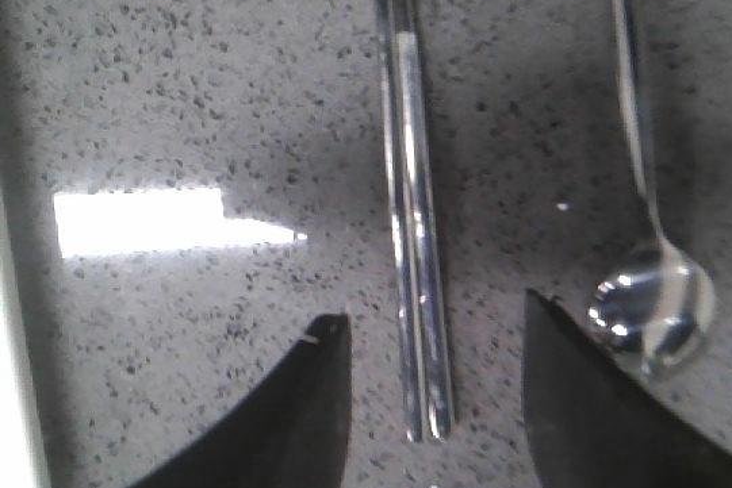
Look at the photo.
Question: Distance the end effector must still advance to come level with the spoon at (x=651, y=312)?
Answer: 3 in

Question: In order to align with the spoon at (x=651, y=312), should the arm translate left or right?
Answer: Right

